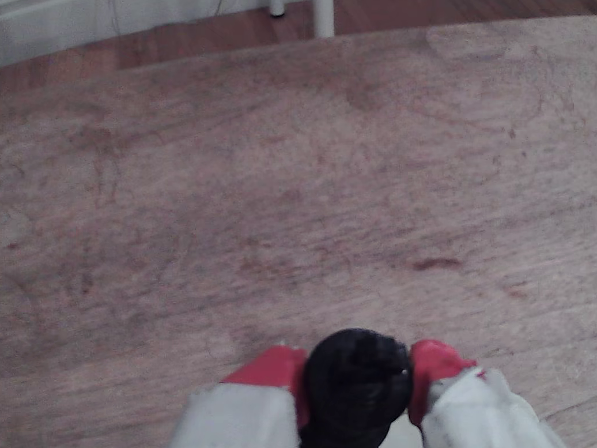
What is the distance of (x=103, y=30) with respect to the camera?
174.7 centimetres

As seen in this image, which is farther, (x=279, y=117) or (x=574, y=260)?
(x=279, y=117)

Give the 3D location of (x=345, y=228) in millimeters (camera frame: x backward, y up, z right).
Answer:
(-309, -2, 20)

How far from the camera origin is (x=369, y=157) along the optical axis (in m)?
0.34

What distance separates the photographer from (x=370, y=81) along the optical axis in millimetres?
383

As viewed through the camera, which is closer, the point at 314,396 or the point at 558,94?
the point at 314,396

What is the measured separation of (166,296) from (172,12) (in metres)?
1.61

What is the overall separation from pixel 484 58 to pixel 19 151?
270 millimetres

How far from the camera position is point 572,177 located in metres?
0.33

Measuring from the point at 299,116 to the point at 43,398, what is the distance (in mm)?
194

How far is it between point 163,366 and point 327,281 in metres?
0.07

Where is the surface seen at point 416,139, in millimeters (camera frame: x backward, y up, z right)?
(-348, 42, 58)

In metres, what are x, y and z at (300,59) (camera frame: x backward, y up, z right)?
(-0.399, 0.094, 0.001)

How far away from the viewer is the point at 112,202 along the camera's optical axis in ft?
1.07

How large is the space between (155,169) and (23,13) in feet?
5.14

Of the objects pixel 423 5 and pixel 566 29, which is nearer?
pixel 566 29

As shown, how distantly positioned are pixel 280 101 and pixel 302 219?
8.8 cm

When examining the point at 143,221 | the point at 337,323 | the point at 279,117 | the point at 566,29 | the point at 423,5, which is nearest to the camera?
the point at 337,323

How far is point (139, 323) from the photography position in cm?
27.8

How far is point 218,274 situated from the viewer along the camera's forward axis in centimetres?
29.3

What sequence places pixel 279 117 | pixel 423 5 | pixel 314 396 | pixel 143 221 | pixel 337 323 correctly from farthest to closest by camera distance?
pixel 423 5 > pixel 279 117 > pixel 143 221 > pixel 337 323 > pixel 314 396

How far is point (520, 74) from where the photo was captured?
1.266ft

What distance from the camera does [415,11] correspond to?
1.81 metres
